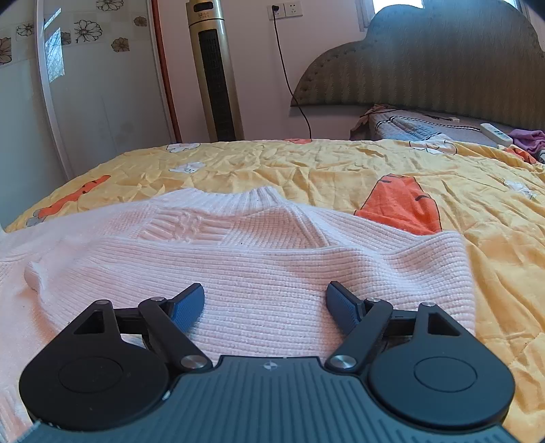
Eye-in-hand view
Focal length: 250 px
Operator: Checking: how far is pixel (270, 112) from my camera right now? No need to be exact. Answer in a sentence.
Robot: Looking through the camera, pixel (270, 112) is about 120 centimetres away.
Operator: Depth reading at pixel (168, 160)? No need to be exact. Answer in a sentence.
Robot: Pixel (168, 160) appears at a camera distance of 50 centimetres.
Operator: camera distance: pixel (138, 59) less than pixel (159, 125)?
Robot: Yep.
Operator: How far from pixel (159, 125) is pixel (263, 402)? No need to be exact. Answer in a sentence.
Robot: The segment joining pixel (263, 402) and pixel (159, 125) has a length of 151 centimetres.
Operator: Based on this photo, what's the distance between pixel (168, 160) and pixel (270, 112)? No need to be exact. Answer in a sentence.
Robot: As the crow flies, pixel (168, 160) to pixel (270, 112) is 85 centimetres.
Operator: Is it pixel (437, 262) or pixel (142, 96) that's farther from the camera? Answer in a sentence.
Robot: Between pixel (142, 96) and pixel (437, 262), the one that lies farther from the camera is pixel (142, 96).
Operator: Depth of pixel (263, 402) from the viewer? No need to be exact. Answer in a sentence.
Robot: The photo places pixel (263, 402) at a depth of 4 centimetres.
